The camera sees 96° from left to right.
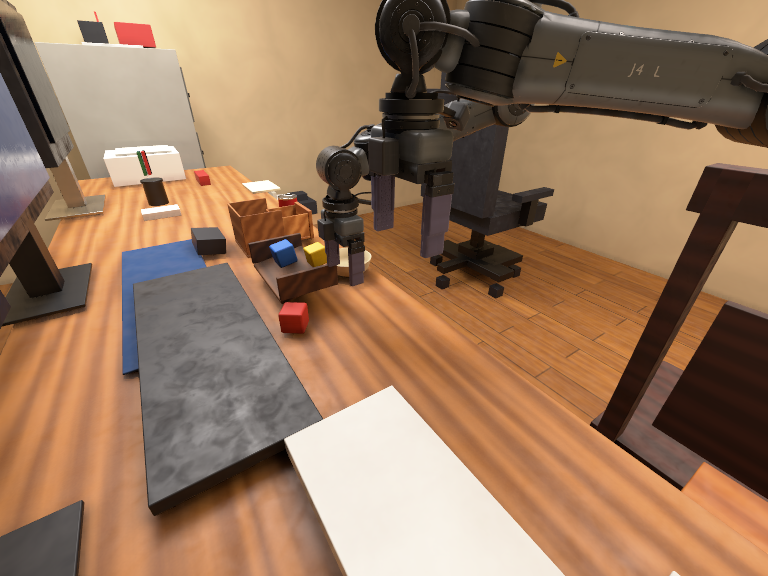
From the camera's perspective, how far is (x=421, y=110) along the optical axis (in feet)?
1.124

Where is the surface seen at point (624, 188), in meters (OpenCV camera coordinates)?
(1.848, -0.764, 2.635)

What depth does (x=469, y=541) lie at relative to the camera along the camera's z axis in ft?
1.190

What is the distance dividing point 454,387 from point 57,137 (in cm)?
159.0

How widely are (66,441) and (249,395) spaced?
10.36 inches

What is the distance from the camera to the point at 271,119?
115.37 inches

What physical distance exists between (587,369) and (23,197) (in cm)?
214.8

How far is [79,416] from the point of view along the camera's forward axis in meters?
0.540

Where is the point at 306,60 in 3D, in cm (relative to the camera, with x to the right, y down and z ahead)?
(-65.2, -191.5, 288.8)

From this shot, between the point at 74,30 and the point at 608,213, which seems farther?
the point at 608,213

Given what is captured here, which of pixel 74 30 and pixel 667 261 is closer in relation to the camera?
pixel 74 30

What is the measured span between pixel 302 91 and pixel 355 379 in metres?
3.079

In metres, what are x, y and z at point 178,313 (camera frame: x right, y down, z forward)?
(-0.436, 0.054, 0.728)

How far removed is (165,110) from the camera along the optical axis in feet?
6.605

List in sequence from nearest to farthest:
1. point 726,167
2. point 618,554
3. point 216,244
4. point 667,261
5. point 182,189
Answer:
point 618,554 → point 726,167 → point 216,244 → point 182,189 → point 667,261

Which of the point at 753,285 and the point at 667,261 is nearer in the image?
the point at 753,285

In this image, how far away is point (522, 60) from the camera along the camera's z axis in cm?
31.3

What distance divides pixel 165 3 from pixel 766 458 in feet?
11.386

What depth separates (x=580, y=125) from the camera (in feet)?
9.098

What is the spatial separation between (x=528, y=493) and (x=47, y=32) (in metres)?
3.275

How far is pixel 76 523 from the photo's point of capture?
0.394 meters

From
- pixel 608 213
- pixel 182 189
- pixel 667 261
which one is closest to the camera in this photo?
pixel 182 189

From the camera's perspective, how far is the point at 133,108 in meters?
1.932
